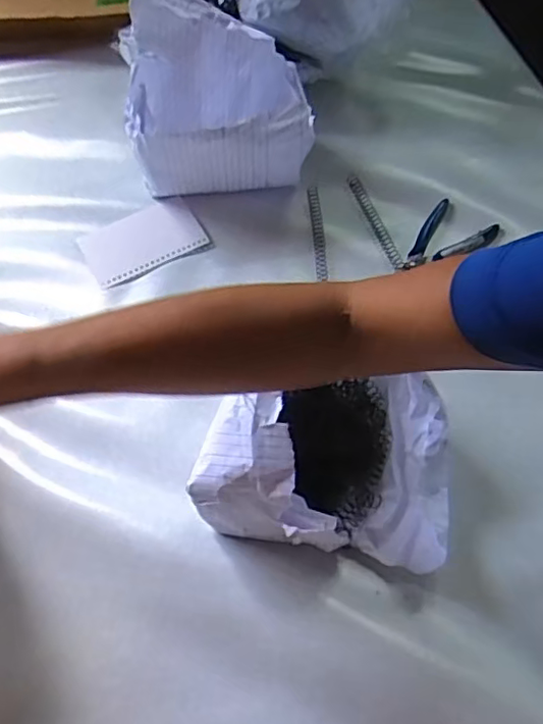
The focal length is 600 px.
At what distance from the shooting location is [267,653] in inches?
17.58

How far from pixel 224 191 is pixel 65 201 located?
0.644 ft

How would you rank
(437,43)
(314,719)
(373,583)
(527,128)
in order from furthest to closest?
(437,43)
(527,128)
(373,583)
(314,719)

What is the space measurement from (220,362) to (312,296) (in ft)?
0.220

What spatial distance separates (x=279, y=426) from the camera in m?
0.411

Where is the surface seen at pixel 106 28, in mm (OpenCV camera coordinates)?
(-230, -466, 841)

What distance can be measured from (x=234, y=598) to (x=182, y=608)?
41 millimetres

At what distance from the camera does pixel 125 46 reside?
801 mm

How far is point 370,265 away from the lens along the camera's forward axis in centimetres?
70.6

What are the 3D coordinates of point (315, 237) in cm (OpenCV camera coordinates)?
(5.0, -14.4, 69.3)

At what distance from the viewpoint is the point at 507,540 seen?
1.626 ft

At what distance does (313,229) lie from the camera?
2.273ft

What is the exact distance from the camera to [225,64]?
2.263 ft

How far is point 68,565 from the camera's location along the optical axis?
0.491m

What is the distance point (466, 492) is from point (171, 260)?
1.269 ft

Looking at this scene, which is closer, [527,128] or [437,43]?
[527,128]

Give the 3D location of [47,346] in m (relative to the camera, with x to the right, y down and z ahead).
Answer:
(-0.111, -0.008, 0.300)

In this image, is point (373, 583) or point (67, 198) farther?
point (67, 198)

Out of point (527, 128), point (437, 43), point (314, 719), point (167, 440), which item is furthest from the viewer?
point (437, 43)

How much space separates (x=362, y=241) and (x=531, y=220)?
19.8 centimetres

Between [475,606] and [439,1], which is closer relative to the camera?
[475,606]

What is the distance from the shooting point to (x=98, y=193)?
72.8 centimetres

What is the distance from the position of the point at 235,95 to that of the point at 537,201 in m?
0.385
